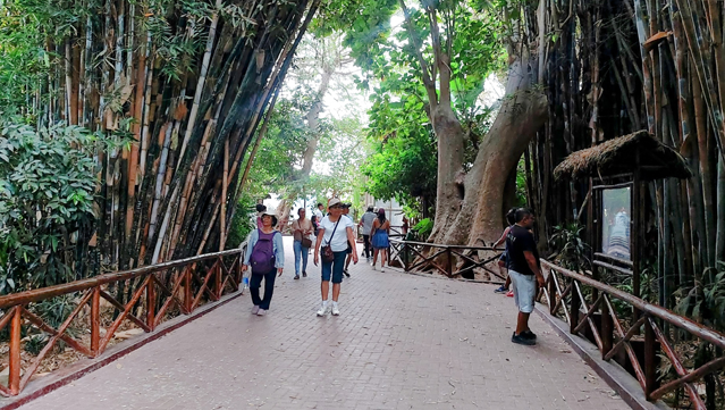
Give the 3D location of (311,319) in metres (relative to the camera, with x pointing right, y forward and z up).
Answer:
(-0.57, 5.89, -1.29)

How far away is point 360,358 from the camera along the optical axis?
4355 millimetres

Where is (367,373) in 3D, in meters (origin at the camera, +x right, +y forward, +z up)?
(0.04, 3.96, -1.28)

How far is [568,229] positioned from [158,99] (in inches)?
261

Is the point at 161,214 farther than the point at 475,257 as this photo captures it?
No

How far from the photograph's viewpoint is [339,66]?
22.0 metres

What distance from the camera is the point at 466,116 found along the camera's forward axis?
1324cm

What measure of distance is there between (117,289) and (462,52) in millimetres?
8562

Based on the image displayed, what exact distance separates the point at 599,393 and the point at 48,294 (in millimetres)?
3920

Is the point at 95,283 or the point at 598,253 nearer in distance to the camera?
the point at 95,283

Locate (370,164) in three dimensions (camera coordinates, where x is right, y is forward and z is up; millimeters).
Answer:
(262, 16873, 1319)

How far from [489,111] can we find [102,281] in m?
10.7

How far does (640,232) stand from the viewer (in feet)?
14.6

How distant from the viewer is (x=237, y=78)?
20.2ft

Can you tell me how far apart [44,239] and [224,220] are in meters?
2.48

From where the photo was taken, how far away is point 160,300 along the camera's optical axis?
582cm

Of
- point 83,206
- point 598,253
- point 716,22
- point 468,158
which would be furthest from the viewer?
point 468,158

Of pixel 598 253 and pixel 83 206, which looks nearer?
pixel 83 206

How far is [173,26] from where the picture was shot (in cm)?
541

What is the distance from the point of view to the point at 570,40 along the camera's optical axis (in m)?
9.50

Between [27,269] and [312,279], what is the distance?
5508 mm

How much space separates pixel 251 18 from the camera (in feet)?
18.9

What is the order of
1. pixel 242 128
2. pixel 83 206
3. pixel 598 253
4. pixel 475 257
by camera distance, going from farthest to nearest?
pixel 475 257
pixel 242 128
pixel 598 253
pixel 83 206
